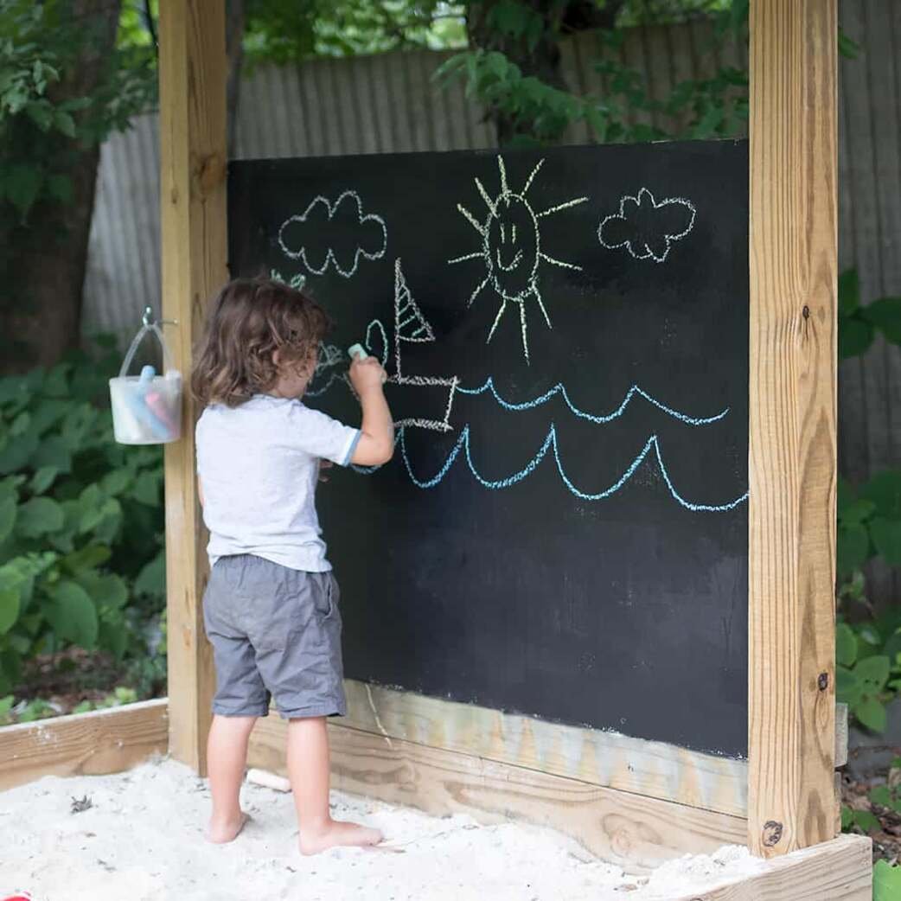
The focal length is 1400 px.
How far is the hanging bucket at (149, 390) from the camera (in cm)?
360.2
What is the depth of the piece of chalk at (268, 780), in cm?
373.8
